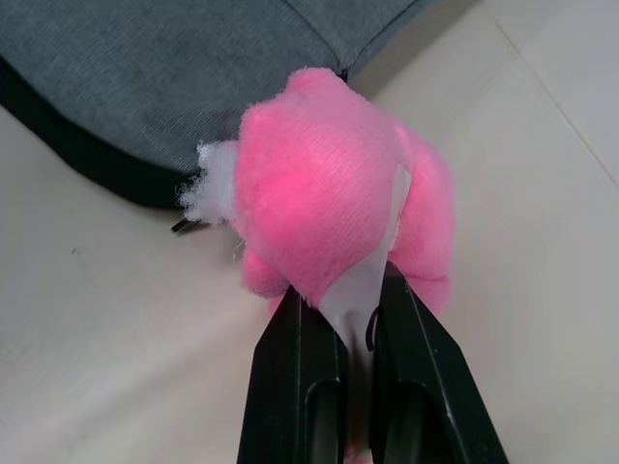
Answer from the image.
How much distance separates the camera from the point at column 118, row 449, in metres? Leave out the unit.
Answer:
0.103
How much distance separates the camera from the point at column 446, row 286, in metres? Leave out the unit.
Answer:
0.104
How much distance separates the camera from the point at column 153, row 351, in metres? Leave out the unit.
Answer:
0.109
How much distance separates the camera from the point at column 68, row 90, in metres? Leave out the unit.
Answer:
0.106
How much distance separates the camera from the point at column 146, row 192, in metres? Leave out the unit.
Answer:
0.114
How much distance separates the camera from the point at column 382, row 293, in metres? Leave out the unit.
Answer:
0.072
